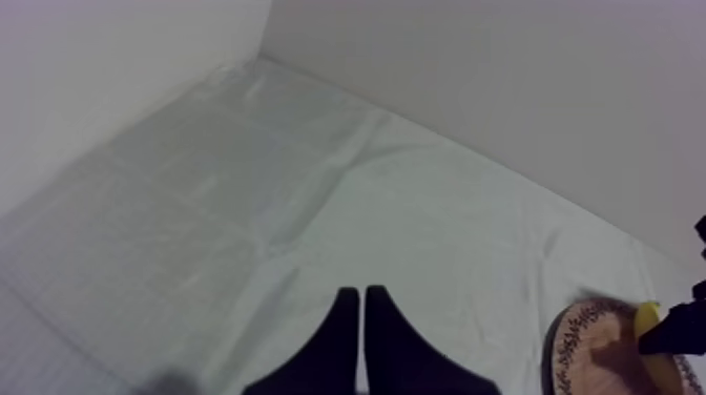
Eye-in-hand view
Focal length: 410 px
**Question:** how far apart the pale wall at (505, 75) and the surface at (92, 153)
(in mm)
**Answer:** My estimate is 584 mm.

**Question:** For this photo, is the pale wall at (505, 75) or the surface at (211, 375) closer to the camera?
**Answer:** That would be the surface at (211, 375).

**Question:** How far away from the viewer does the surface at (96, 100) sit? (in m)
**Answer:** 0.379 m, roughly.

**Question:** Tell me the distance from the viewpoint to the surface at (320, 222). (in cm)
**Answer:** I'd estimate 42.2 cm.

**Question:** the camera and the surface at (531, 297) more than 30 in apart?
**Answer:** No

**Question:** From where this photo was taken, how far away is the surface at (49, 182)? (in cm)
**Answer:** The surface at (49, 182) sits about 34.5 cm away.

